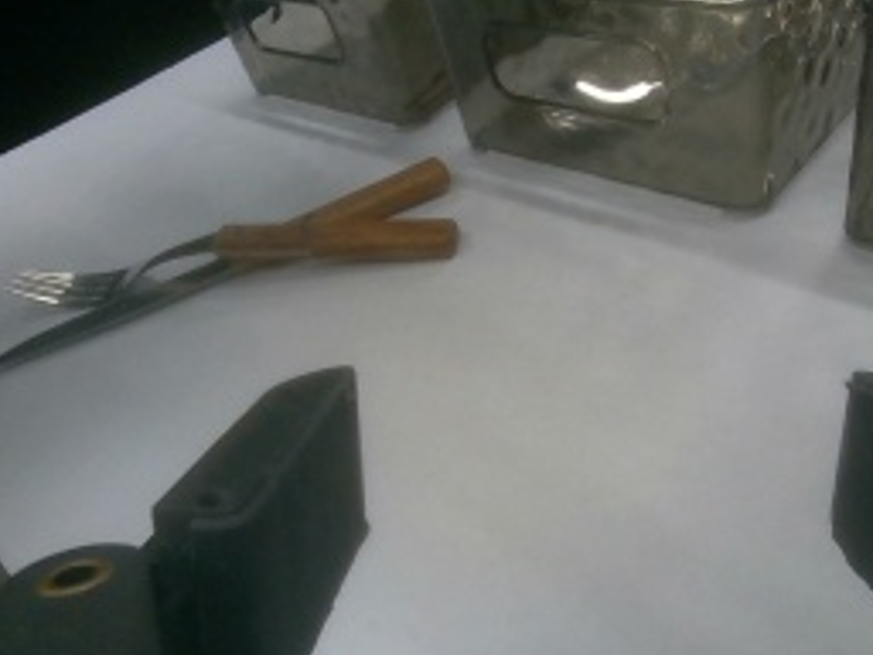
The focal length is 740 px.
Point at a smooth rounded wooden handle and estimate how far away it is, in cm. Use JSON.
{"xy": [370, 240], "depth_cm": 28.7}
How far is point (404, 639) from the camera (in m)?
0.179
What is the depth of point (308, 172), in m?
0.363
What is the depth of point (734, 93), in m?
0.236
